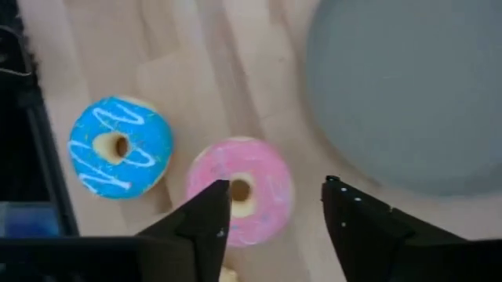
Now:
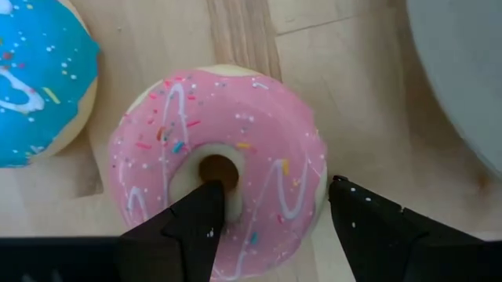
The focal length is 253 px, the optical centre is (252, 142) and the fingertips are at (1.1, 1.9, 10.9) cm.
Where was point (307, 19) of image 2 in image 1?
[273, 110]
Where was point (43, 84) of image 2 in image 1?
[156, 153]
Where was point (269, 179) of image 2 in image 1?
[265, 186]
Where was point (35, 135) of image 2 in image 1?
[149, 178]
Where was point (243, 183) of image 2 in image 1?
[253, 189]
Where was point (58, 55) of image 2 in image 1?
[161, 139]
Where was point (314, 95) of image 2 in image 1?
[281, 148]
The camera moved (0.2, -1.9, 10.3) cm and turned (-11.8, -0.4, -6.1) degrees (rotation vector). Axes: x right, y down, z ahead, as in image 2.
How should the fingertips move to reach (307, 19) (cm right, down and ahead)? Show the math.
In image 1: (273, 110)
Lens distortion: small
Corrected for the turn = (273, 110) rotated by (11.8, 0.4, 6.1) degrees = (282, 58)
Shift in y = 58 - 19 = 39 px
Pixels from centre = 58 - 142 = -84 px
Depth = (focal length * move down - pixels from centre * move ahead) / shift = (253 * (-1.9) - (-84) * 10.3) / 39 = (-480.7 - (-865.2)) / 39 = 384.5 / 39 = 9.9 cm
Right of the camera = (x - centre x) * depth / focal length = (307 - 252) * 9.9 / 253 = 2.2 cm
Down from the camera = (y - centre y) * depth / focal length = (19 - 142) * 9.9 / 253 = -4.8 cm
Offset = (right, down, depth) - fingertips = (2.2, -4.8, 9.9) - (1.1, 1.9, 10.9) = (1.1, -6.7, -1.0) cm
Between the fingers? no
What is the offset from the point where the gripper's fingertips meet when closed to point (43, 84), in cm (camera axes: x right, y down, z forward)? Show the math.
In image 1: (156, 153)
Lens distortion: small
Corrected for the turn = (156, 153) rotated by (11.8, 0.4, 6.1) degrees = (159, 90)
Shift in x = 159 - 43 = 116 px
Pixels from centre = 159 - 252 = -93 px
Depth = (focal length * move right - pixels from centre * move ahead) / shift = (253 * 0.2 - (-93) * 10.3) / 116 = (50.6 - (-957.9)) / 116 = 1008.5 / 116 = 8.7 cm
Right of the camera = (x - centre x) * depth / focal length = (43 - 252) * 8.7 / 253 = -7.2 cm
Down from the camera = (y - centre y) * depth / focal length = (84 - 142) * 8.7 / 253 = -2.0 cm
Offset = (right, down, depth) - fingertips = (-7.2, -2.0, 8.7) - (1.1, 1.9, 10.9) = (-8.3, -3.9, -2.2) cm
Between the fingers? no
